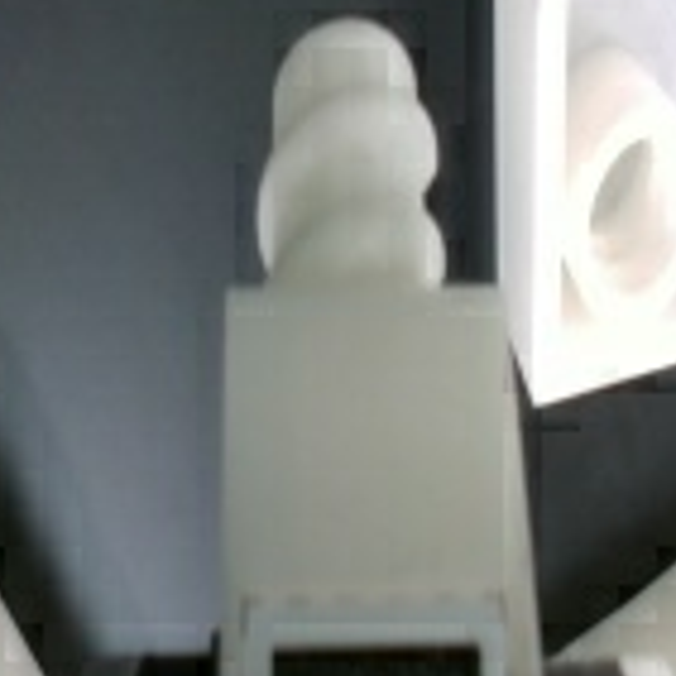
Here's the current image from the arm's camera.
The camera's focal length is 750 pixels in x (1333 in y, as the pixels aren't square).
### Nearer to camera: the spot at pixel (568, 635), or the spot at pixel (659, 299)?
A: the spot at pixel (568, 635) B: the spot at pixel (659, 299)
B: the spot at pixel (659, 299)

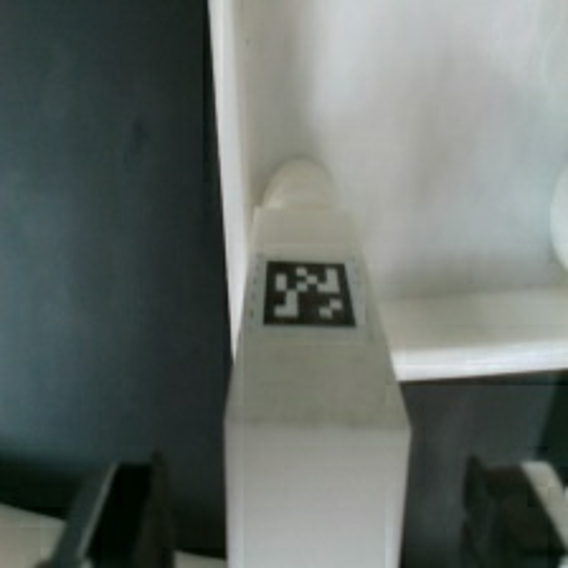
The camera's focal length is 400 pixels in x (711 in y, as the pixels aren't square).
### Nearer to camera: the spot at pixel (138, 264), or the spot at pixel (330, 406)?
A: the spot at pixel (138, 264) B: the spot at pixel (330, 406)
B: the spot at pixel (330, 406)

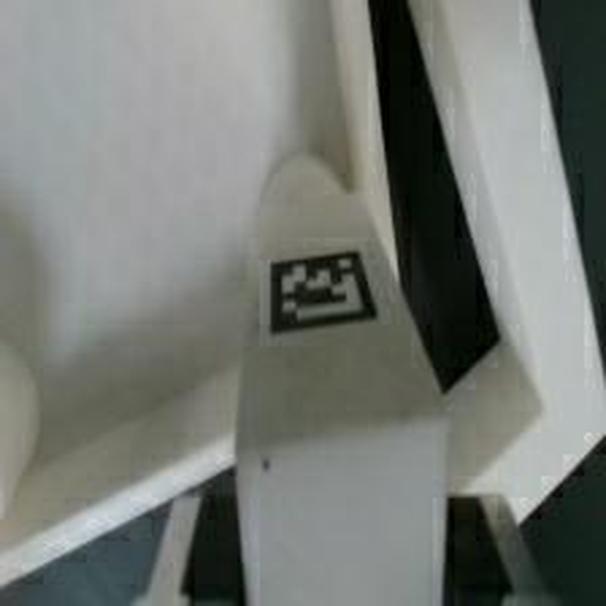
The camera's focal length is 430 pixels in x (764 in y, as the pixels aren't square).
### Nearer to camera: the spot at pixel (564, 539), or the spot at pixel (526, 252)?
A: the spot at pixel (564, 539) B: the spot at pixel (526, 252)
B: the spot at pixel (526, 252)

